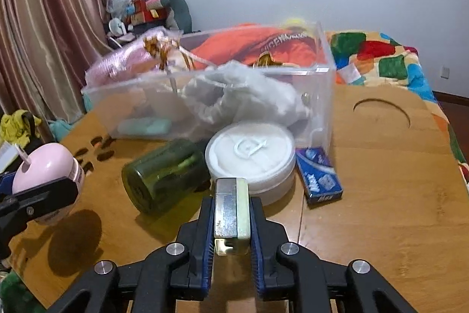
Operator: Would cropping away the right half of this picture keep the blue box at 319,178 in view?
Robot: no
Operator: Should the operator aim the camera further left or right to frame the blue box at 319,178 in the middle?
Robot: right
